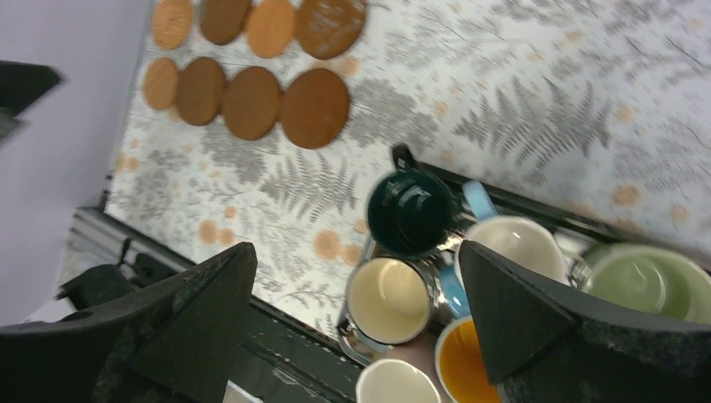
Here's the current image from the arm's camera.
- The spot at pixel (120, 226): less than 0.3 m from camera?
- No.
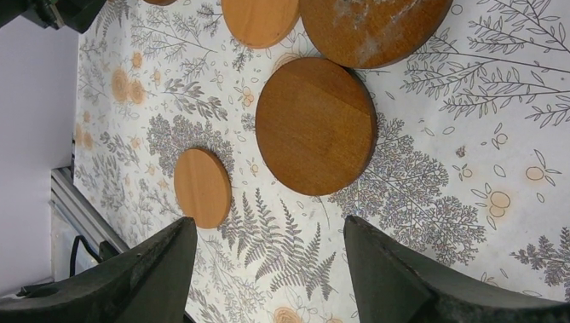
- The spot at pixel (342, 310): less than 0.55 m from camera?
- Yes.
